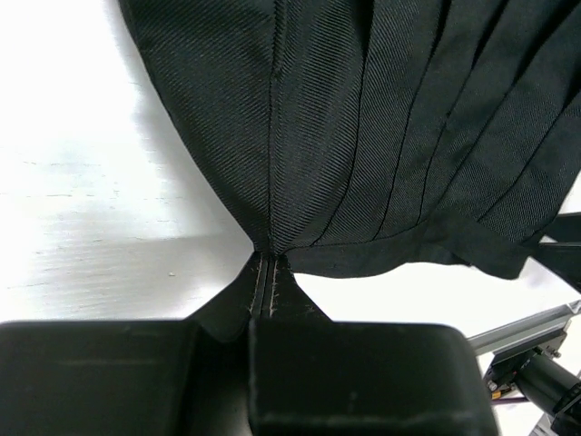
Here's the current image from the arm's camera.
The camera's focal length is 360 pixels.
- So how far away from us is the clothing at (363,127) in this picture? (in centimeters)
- Somewhere near 18.6 centimeters.
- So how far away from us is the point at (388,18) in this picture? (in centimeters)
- Somewhere near 15.9 centimeters.
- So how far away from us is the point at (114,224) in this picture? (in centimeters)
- Somewhere near 15.7 centimeters.
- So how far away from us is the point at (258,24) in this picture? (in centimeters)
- Somewhere near 13.4 centimeters.
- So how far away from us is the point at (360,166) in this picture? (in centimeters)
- Somewhere near 19.3 centimeters.
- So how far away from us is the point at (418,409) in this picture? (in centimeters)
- Somewhere near 2.9 centimeters.
